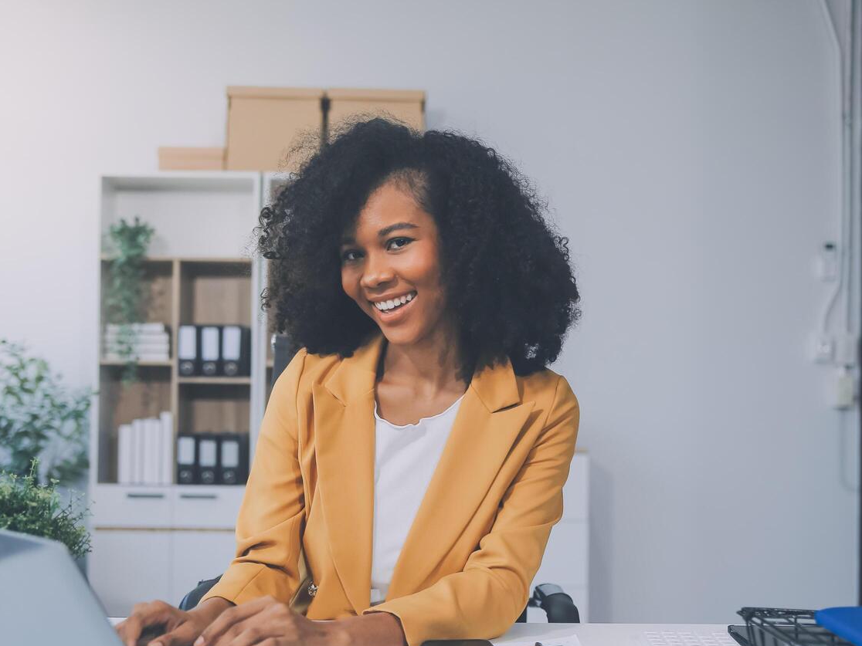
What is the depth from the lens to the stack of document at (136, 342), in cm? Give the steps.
Edges: (103, 342), (170, 342)
Actual size across the line of sight ≈ 26.6 cm
Size in pixels = 170 − 103 = 67 px
Focal length ≈ 890 px
Depth = focal length × actual size / size in pixels = 890 × 26.6 / 67 = 353.3 cm
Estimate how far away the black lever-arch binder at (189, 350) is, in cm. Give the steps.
Edges: (187, 325), (187, 376)
Actual size across the line of sight ≈ 20.2 cm
Size in pixels = 376 − 325 = 51 px
Depth = focal length × actual size / size in pixels = 890 × 20.2 / 51 = 352.5 cm
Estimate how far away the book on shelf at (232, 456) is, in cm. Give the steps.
Edges: (234, 433), (234, 485)
Actual size across the line of sight ≈ 19.6 cm
Size in pixels = 485 − 433 = 52 px
Depth = focal length × actual size / size in pixels = 890 × 19.6 / 52 = 335.5 cm
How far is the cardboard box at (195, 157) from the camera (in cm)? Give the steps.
Edges: (158, 159), (225, 159)
Actual size across the line of sight ≈ 26.4 cm
Size in pixels = 225 − 158 = 67 px
Depth = focal length × actual size / size in pixels = 890 × 26.4 / 67 = 350.7 cm
